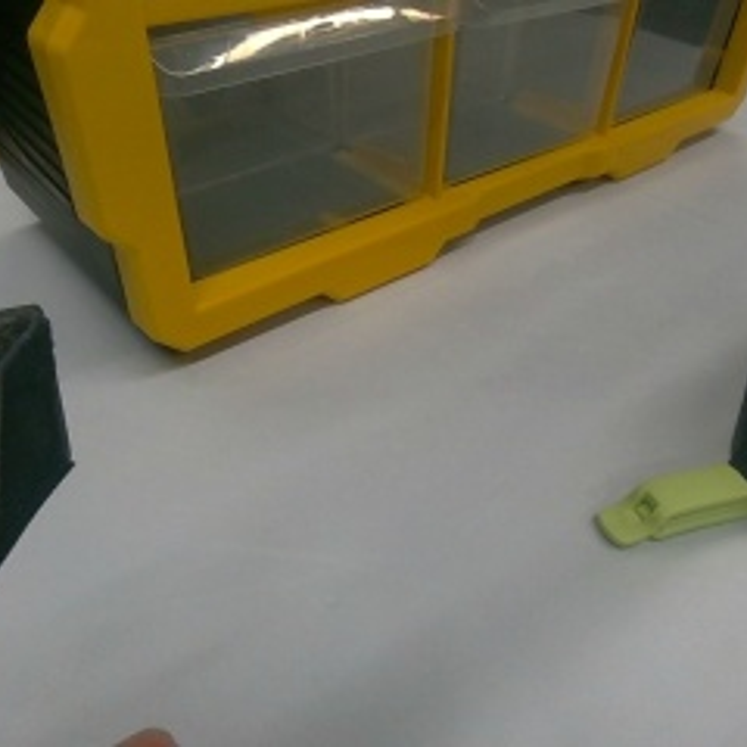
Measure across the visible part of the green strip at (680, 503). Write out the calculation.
True size ≈ 1.6 cm
Opposite edges: (672, 473), (687, 530)
Size in the image = √((687 - 672)² + (530 - 473)²) = 59 px
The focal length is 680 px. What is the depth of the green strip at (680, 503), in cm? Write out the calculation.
Depth = focal length × true size / size in the image = 680 × 1.6 / 59 = 18.4 cm
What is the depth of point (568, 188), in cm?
36.4
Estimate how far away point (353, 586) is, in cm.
17.3
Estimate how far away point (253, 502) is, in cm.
19.3
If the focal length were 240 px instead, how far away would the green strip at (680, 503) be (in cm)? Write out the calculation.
Depth = focal length × true size / size in the image = 240 × 1.6 / 59 = 6.5 cm
